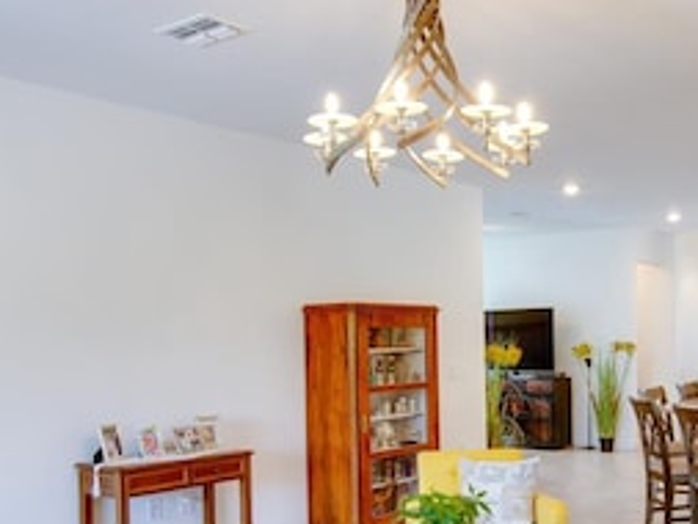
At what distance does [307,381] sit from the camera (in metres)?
6.12

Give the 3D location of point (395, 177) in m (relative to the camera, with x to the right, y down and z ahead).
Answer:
(0.40, -0.64, 6.92)

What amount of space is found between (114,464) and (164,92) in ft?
6.60

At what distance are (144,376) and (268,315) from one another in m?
1.01

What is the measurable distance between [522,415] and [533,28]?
25.4 feet

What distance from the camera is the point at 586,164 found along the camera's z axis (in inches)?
258

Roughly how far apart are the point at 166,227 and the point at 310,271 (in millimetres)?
1146

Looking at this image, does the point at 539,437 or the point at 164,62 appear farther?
the point at 539,437

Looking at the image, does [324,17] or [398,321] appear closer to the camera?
[324,17]

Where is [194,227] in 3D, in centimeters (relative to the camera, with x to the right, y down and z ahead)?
(-92, -19, 564)

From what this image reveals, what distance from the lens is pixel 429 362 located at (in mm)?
6563

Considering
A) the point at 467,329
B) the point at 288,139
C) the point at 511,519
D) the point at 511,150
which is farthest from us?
the point at 467,329

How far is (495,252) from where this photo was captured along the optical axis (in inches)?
454

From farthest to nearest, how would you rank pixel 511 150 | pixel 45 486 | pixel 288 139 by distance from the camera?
1. pixel 288 139
2. pixel 45 486
3. pixel 511 150

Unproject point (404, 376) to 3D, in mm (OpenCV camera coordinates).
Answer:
(428, 862, 6452)

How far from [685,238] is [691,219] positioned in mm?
1359

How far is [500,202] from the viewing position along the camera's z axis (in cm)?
834

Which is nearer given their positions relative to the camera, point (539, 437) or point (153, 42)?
point (153, 42)

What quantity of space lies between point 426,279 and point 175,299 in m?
2.28

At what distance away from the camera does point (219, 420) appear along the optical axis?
5.64m

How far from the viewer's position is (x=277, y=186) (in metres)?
6.12

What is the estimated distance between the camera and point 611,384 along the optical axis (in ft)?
33.3

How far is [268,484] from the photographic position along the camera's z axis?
586 centimetres
